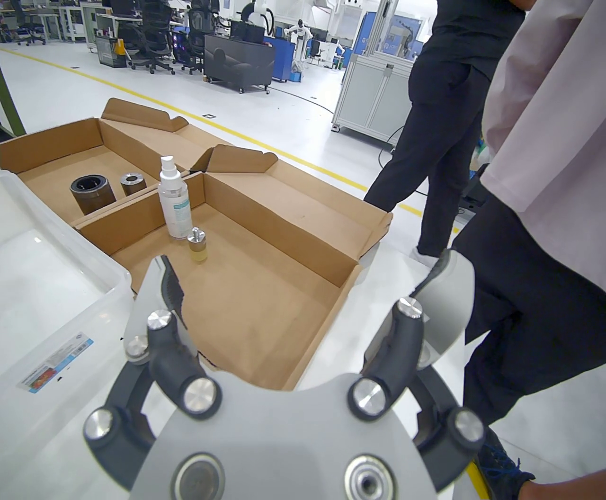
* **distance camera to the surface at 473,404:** 44.8 centimeters
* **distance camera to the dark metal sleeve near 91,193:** 32.9 centimeters
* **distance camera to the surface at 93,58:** 337.0 centimeters
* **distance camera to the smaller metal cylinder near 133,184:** 38.3 centimeters
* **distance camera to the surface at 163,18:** 307.4 centimeters
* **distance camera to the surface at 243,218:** 42.7 centimeters
